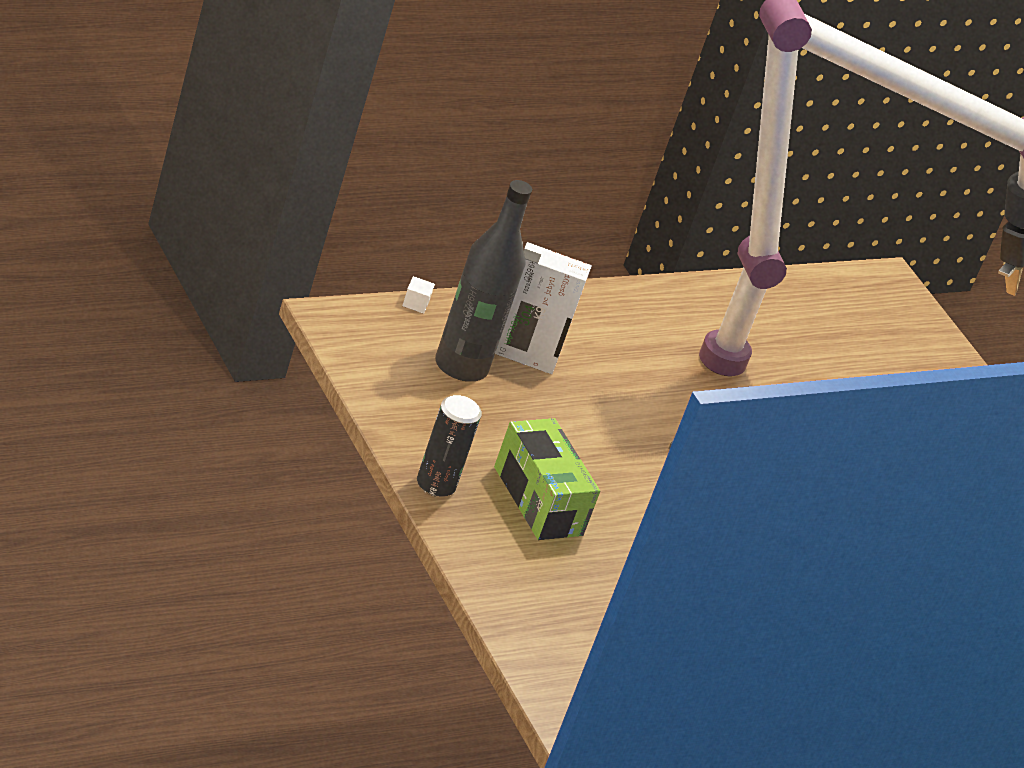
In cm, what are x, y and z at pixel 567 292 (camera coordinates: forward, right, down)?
(420.9, 7.5, -12.3)

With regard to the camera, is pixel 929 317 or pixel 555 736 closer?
pixel 555 736

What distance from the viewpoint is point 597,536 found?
404.8 cm

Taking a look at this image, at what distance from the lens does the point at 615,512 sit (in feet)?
13.44

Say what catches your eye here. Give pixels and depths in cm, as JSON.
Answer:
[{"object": "can", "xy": [449, 446], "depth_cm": 396.6}, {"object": "cube", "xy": [418, 295], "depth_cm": 430.4}]

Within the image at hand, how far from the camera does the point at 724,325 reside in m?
4.37

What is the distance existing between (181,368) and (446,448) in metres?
1.67

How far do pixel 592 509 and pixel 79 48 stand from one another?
8.458 feet

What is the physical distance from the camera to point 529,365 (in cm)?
429.0

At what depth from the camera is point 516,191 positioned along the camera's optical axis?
4.07 meters

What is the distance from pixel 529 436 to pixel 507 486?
0.08 meters

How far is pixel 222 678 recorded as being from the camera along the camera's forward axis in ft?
16.33

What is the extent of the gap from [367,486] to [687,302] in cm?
109.6

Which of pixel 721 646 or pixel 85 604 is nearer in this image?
pixel 721 646

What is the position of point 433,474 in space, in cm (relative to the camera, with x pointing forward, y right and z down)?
(399.7, -10.0, 11.6)

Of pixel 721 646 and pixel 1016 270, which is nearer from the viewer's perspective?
pixel 721 646

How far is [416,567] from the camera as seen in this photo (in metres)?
5.31

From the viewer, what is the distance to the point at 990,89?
604.6cm
